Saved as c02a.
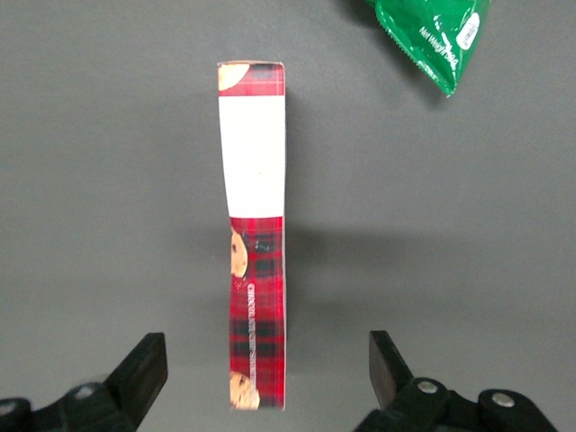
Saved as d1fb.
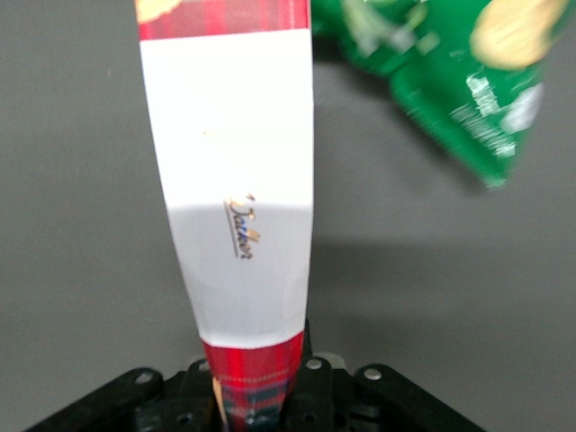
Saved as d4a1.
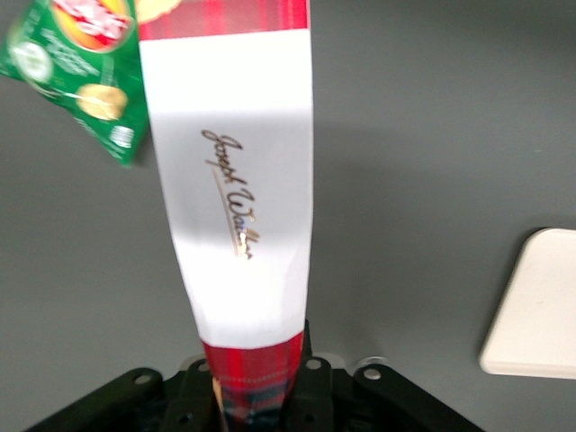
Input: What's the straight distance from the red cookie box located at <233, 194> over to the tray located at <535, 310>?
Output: Around 25.8 inches.
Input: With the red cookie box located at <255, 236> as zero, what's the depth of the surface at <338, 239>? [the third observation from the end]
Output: Around 3.3 inches.
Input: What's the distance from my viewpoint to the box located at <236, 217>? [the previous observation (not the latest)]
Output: Around 2.7 inches.
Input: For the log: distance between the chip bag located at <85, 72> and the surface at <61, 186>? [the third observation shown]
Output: Around 6.7 inches.
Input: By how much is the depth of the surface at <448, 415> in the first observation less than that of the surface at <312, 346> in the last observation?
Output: 18.1 inches.
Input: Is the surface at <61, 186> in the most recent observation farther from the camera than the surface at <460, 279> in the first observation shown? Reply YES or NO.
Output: YES.
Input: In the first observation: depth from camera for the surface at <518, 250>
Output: Around 12.3 inches.
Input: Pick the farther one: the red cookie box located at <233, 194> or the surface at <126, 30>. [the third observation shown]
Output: The surface at <126, 30>.
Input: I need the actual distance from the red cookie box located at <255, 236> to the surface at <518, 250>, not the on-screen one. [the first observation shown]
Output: Around 9.5 inches.
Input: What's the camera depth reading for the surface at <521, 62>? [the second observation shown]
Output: Around 6.0 inches.
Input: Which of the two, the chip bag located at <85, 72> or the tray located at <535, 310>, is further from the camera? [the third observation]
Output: The tray.
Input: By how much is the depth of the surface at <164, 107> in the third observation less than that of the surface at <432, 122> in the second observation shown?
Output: 4.5 inches.
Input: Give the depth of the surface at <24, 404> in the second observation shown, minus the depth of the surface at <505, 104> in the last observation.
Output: -7.6 inches.
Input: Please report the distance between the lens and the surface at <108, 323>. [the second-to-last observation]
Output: Around 9.5 inches.
